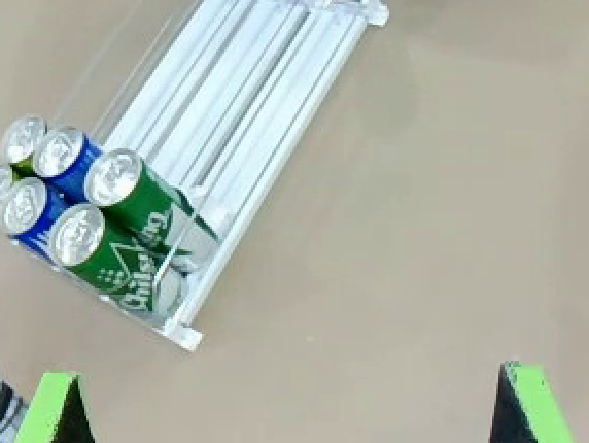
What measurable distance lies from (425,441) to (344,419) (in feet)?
0.216

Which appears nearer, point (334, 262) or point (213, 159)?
point (334, 262)

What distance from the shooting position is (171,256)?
61.8 cm

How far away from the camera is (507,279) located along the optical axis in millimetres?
560

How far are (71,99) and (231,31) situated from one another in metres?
0.216

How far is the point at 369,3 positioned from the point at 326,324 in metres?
0.316

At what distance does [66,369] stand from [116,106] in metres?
0.302

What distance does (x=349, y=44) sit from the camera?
71.7cm

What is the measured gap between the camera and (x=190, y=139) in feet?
2.443

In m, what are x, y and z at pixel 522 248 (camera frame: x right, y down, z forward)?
(0.176, 0.023, 0.566)

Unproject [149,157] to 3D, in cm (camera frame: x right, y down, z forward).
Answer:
(-14.8, -6.4, 75.4)

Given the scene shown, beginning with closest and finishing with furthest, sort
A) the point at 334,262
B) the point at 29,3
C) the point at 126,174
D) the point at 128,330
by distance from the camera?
the point at 126,174
the point at 334,262
the point at 128,330
the point at 29,3

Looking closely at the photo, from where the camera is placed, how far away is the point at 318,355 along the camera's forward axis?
59.3 centimetres

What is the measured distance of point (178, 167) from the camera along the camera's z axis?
73.1cm

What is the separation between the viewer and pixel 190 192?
712mm

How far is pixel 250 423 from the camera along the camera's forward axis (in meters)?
0.589

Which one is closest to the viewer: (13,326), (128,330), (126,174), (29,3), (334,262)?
(126,174)

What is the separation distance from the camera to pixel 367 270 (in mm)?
611

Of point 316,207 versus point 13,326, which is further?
point 13,326

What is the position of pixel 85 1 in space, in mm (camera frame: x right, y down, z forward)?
(-280, -289, 942)

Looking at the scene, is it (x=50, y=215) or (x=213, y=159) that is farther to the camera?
(x=213, y=159)

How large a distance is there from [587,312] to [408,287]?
142 millimetres
